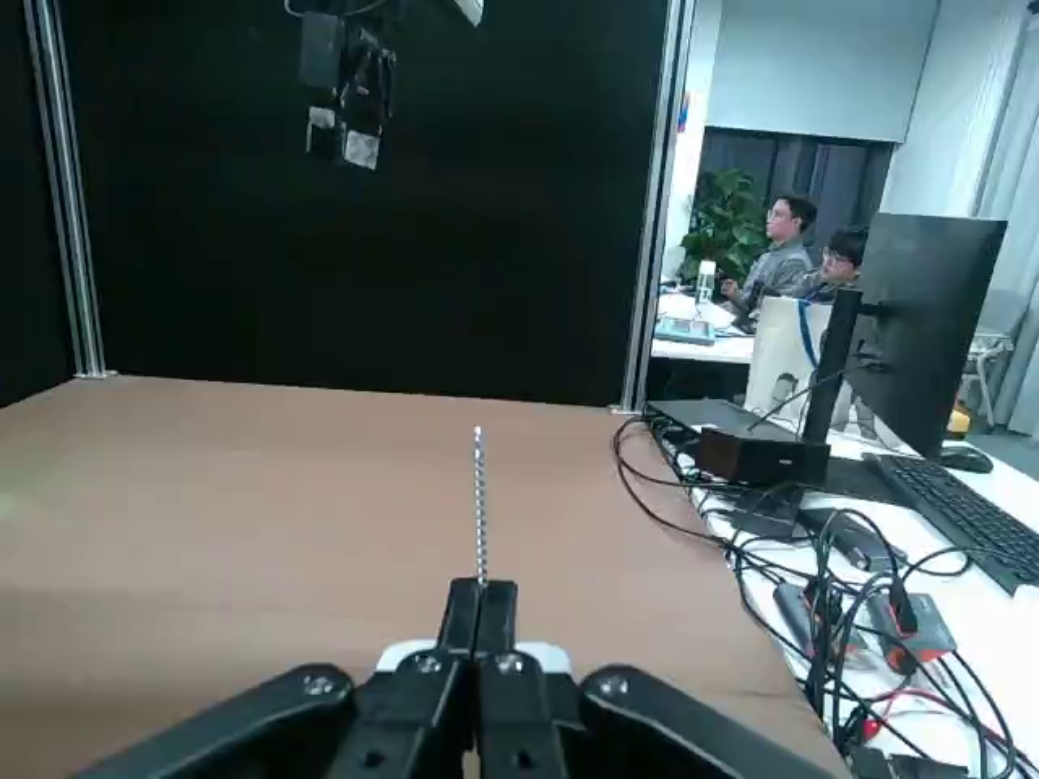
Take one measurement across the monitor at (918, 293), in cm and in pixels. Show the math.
True size ≈ 30.4 cm
Edges: (881, 419), (941, 217)
Size in the image = √((941 − 881)² + (419 − 217)²) = 211 px
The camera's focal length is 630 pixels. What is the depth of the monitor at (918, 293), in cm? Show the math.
Distance = focal length × true size / size in the image = 630 × 30.4 / 211 = 90.8 cm
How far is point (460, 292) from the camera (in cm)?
128.6
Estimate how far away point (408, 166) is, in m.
1.214
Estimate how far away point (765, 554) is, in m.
0.821
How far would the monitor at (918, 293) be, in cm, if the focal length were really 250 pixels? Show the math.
Distance = focal length × true size / size in the image = 250 × 30.4 / 211 = 36.0 cm
